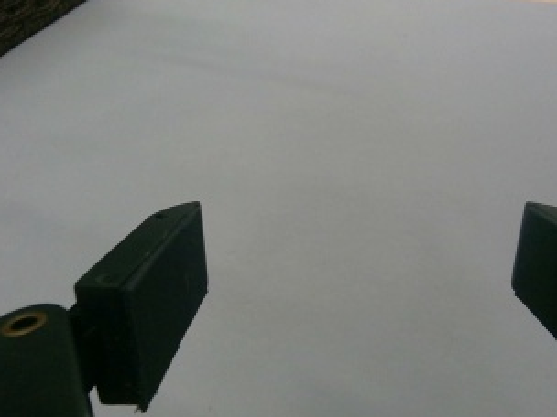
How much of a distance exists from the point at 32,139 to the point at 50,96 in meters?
0.051

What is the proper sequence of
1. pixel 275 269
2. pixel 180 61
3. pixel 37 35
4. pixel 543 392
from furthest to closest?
pixel 37 35
pixel 180 61
pixel 275 269
pixel 543 392

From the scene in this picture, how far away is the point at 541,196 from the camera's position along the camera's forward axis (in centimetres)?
21.5

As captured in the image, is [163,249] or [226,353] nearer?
[163,249]

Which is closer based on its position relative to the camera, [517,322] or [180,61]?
[517,322]

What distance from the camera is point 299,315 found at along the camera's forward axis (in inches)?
7.68

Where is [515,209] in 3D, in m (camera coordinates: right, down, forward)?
(0.135, 0.001, 0.213)

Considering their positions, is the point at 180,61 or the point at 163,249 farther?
the point at 180,61

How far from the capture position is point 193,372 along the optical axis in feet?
0.611

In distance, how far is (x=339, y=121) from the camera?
0.902ft

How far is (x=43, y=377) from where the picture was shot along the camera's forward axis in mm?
56

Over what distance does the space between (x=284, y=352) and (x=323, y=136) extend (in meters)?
0.145

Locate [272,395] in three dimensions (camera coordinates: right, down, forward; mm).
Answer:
(-2, 82, 175)

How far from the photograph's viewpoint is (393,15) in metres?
0.349

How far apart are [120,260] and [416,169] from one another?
20.3 centimetres

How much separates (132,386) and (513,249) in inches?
7.72

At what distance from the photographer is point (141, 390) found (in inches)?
2.87

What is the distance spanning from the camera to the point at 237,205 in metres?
0.242

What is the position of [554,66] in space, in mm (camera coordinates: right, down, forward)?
(210, -108, 280)

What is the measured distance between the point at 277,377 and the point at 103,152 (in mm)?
197

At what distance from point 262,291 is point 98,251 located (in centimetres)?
9.9

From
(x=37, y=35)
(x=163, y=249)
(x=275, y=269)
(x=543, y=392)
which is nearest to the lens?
(x=163, y=249)

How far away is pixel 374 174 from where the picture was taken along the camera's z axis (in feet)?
0.795
